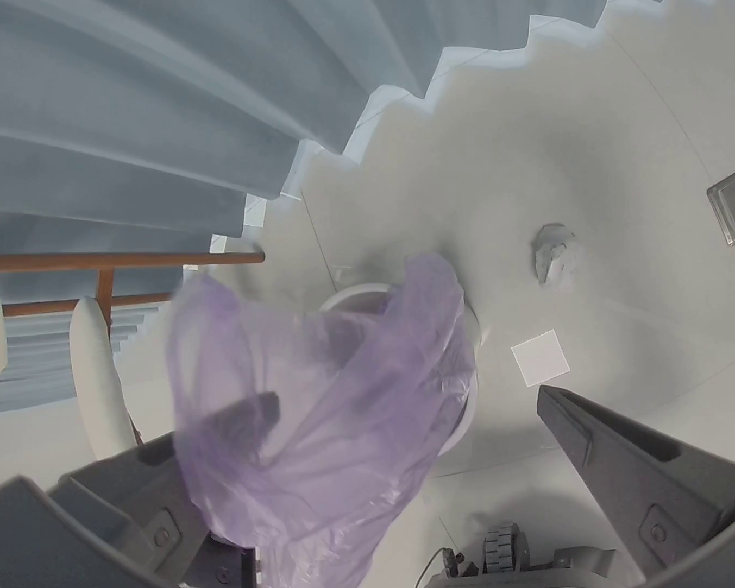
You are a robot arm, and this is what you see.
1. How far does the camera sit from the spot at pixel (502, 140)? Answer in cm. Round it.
43 cm.
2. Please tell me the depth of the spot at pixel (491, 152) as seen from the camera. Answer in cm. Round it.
45 cm.
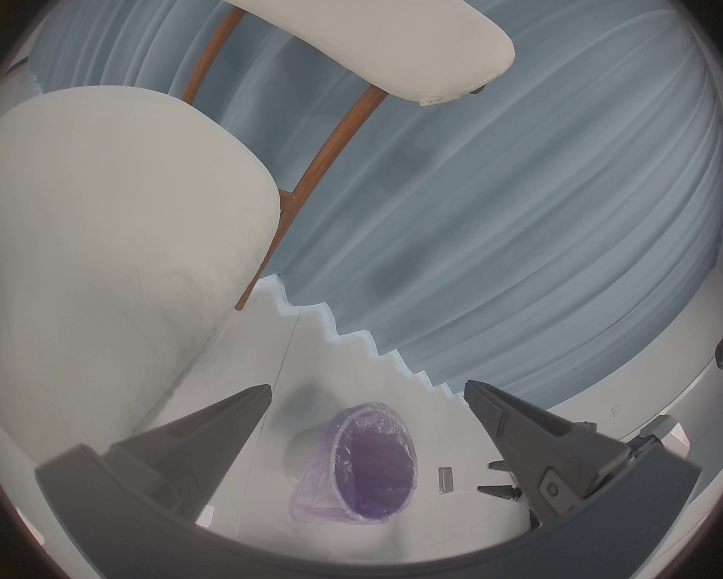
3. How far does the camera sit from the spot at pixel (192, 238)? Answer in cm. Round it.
11 cm.
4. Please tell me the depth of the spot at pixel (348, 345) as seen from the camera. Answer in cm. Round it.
78 cm.
